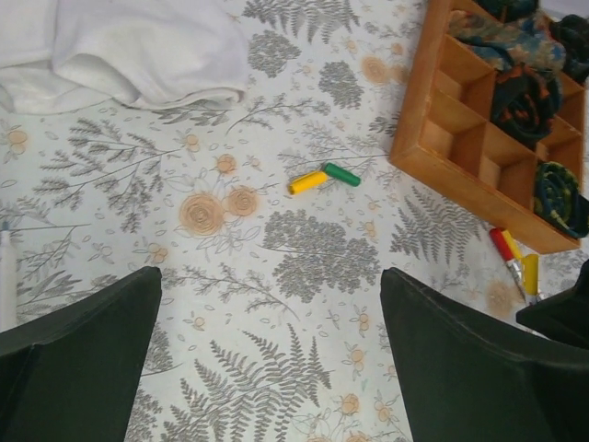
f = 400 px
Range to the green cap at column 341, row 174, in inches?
Its depth is about 16.4 in.
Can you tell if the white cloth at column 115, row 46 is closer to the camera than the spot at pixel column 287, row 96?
Yes.
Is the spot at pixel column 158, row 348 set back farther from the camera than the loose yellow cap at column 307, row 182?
No.
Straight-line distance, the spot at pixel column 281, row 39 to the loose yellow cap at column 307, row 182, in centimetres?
It comes to 17.2 cm.
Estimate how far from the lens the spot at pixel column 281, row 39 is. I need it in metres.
About 0.439 m from the camera.
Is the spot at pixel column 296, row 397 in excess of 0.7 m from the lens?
No.
